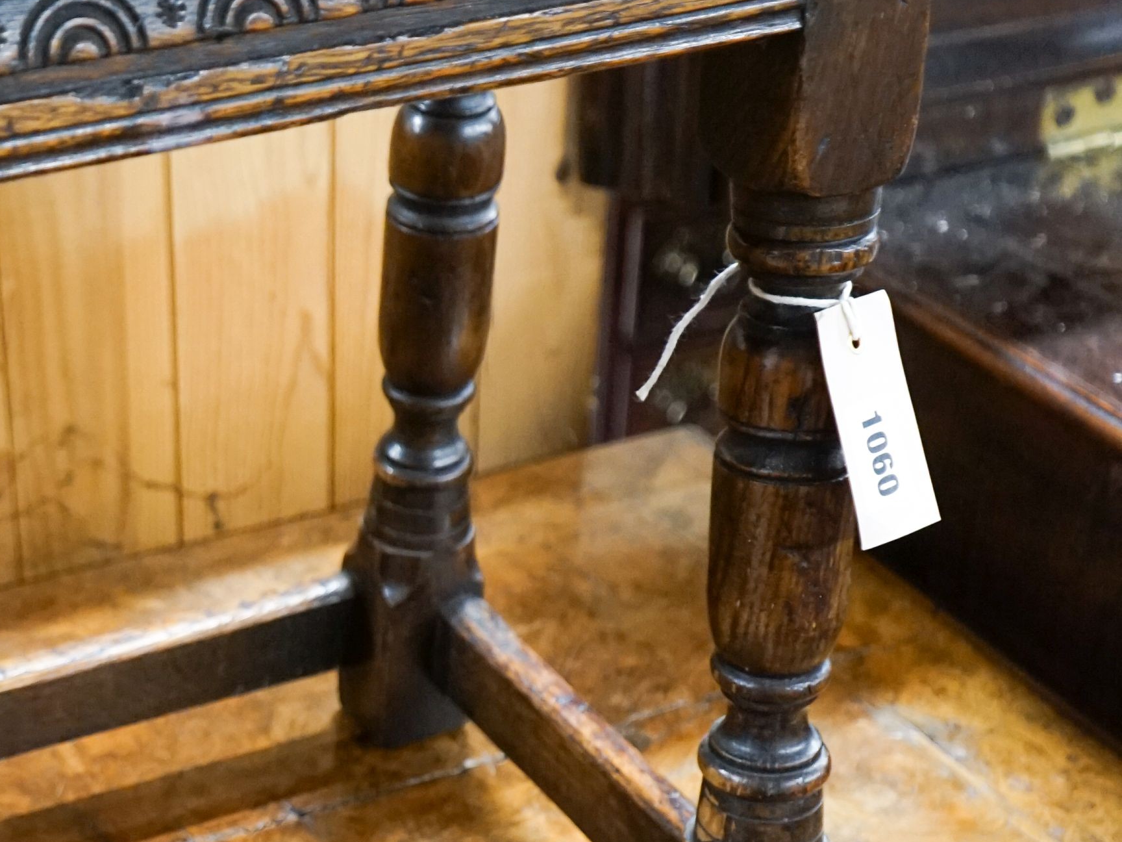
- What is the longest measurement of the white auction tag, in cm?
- About 7.0 centimeters.
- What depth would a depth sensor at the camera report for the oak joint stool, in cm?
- 91.2 centimeters, roughly.
